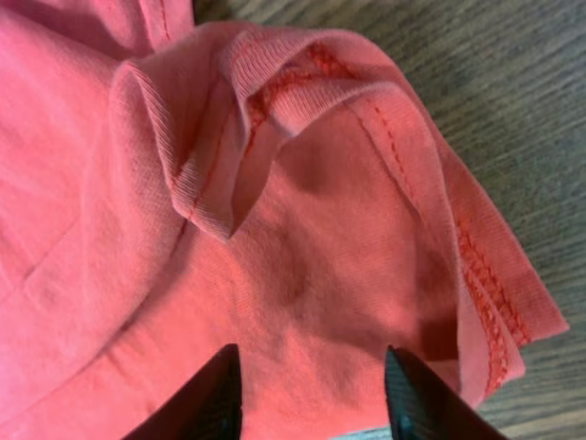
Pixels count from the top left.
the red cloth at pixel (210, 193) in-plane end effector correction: left 3 cm; up 4 cm
